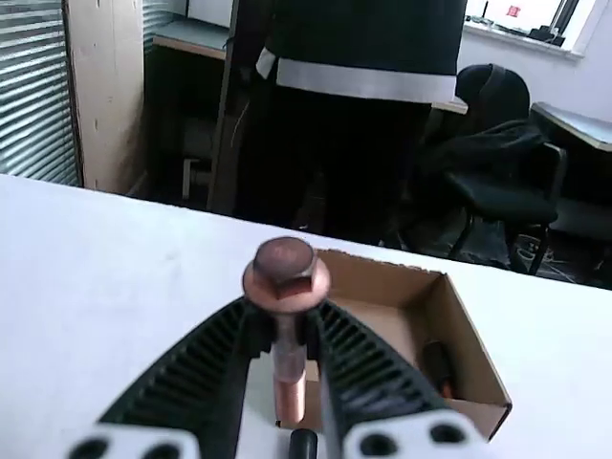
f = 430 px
Checking: how far is point (530,42) from point (471,111) (centimetres)? Number only.
Answer: 41
delta depth point (459,193) vs point (201,229) (centimetres)? Number only.
Answer: 121
Tell me the distance from the viewpoint to point (450,340). Give it in centimetres. Number only.
Answer: 37
From the camera's viewpoint, is point (471,111) closer in than point (145,209)? Write 1 for yes and 0 for no.
Answer: 0
In three-dimensional space, how far apart are point (201,229) and point (74,265) (centimetres)? Number only.
Answer: 14
Along the viewing direction, how far away is point (530,42) (centimetres)? Number only.
Answer: 184
